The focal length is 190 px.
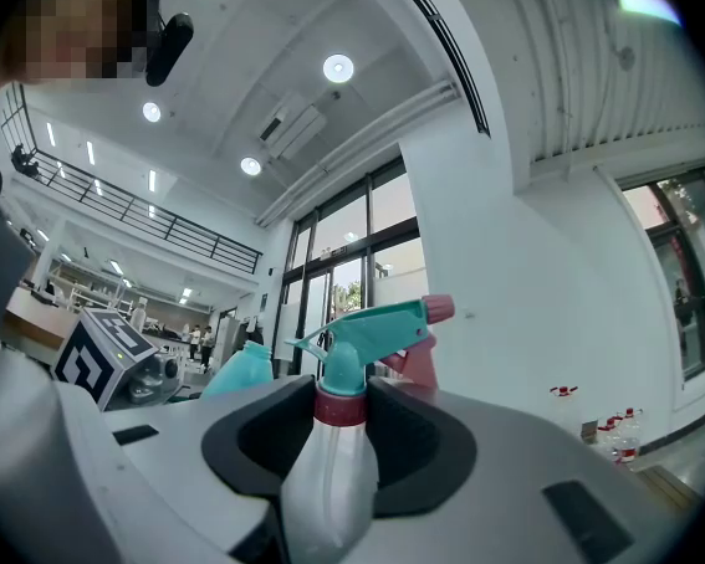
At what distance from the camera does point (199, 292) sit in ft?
14.274

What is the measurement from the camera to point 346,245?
3153 millimetres

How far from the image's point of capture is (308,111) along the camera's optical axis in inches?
105.37

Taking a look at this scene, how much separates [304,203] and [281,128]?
161.9 cm

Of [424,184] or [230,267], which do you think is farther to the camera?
[230,267]

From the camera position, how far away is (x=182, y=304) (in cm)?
457.2

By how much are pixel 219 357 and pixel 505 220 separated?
5.508 m

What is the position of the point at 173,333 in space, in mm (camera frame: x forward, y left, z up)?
(1596, 2044, -591)

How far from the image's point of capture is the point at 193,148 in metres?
2.867

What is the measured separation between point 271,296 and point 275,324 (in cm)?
64.0

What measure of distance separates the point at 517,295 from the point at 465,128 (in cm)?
240.5

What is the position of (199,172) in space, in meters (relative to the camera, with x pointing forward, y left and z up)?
(3.376, 3.674, 2.705)

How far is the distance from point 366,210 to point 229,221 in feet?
11.263

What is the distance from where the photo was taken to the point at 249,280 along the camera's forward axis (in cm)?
415.1

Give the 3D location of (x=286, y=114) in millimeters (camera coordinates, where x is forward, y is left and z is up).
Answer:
(2628, 1154, 3042)

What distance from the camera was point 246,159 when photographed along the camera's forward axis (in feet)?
10.703

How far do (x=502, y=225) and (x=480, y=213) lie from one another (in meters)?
0.272

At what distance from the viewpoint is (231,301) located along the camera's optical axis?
4.873m

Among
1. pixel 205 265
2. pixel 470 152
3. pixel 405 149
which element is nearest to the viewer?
pixel 470 152

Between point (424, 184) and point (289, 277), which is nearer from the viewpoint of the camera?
point (424, 184)

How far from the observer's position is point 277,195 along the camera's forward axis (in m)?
4.454

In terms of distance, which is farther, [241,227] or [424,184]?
[241,227]

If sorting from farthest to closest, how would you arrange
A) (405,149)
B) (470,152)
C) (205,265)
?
(205,265) → (405,149) → (470,152)
